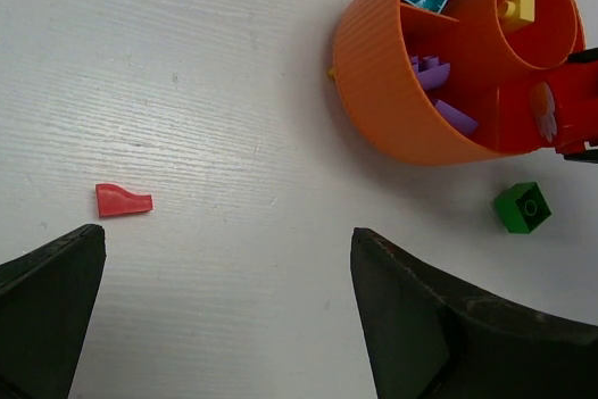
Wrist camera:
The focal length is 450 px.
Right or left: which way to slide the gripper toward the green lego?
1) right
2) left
1
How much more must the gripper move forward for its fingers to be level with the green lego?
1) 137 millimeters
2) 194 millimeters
1
